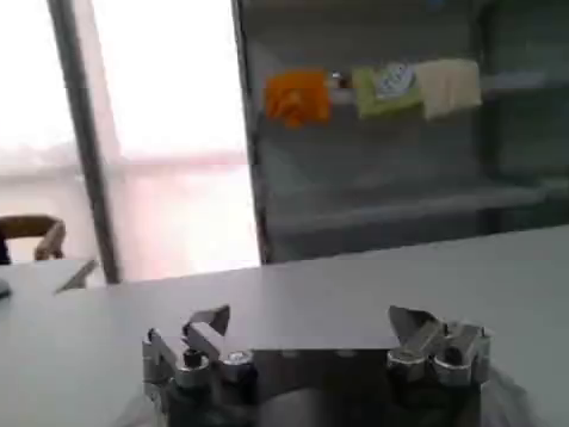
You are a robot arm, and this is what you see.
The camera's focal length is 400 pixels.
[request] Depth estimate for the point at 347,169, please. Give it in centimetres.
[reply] 155.9 centimetres
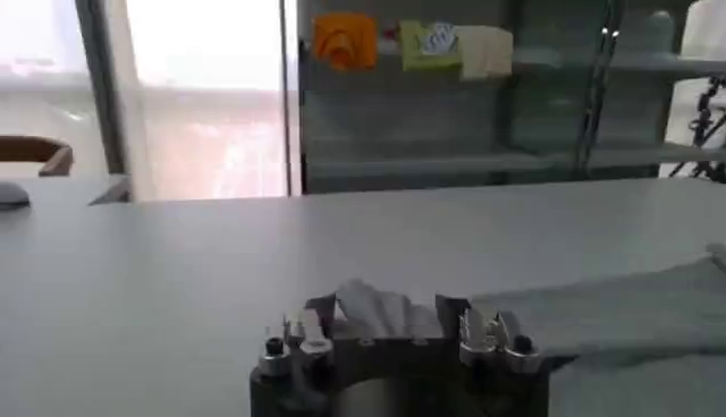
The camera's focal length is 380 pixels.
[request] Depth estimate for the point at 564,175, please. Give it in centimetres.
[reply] 135.0 centimetres
